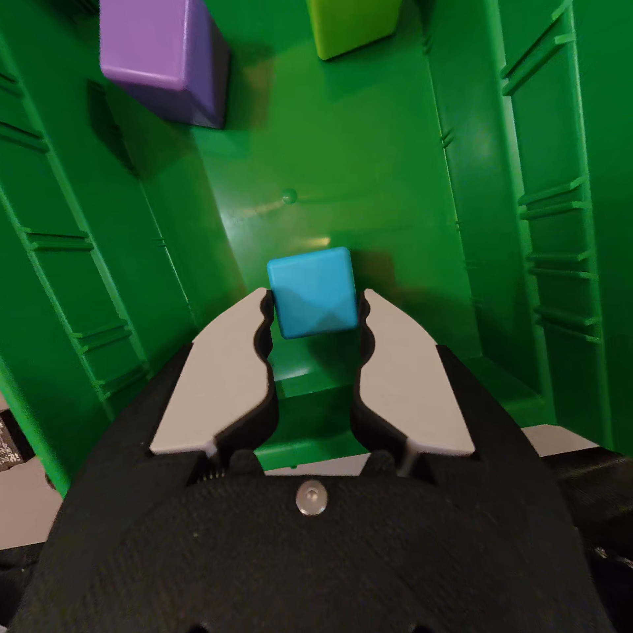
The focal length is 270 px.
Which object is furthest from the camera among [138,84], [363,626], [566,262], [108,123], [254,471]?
[108,123]

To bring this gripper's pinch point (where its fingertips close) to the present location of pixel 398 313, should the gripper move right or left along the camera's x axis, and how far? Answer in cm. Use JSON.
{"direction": "right", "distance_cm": 3.5}

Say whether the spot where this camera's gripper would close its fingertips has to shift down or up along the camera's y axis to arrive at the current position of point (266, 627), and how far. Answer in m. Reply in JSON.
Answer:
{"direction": "down", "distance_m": 0.052}

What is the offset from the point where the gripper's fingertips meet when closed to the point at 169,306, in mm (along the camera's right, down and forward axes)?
(-93, 3, 27)

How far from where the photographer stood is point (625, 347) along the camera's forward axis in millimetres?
85

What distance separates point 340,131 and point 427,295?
0.110m

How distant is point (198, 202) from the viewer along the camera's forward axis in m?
0.171

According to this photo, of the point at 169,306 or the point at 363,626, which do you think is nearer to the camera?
the point at 363,626

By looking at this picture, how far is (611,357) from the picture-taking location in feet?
0.297

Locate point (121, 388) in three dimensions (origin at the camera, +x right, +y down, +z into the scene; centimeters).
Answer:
(-9.6, 3.5, 13.0)

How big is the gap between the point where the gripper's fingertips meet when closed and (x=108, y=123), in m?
0.164

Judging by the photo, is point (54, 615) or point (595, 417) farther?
point (595, 417)

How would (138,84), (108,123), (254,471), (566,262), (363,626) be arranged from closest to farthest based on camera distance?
(363,626)
(254,471)
(566,262)
(138,84)
(108,123)

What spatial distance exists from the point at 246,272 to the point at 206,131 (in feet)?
0.283

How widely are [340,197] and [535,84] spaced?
0.306 ft

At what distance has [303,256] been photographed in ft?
0.430

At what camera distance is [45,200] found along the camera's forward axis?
118 millimetres

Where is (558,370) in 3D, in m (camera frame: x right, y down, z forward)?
(0.105, 0.023, 0.115)

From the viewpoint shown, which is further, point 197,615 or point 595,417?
point 595,417

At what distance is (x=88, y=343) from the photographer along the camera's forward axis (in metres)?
0.122

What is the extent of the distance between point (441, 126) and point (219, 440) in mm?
182

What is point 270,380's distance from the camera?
81 millimetres

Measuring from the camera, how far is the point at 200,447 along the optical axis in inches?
2.44

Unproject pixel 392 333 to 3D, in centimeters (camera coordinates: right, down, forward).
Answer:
(2.8, 0.6, 9.8)

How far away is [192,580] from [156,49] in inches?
7.16

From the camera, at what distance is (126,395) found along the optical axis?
13.2 cm

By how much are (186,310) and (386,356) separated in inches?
5.89
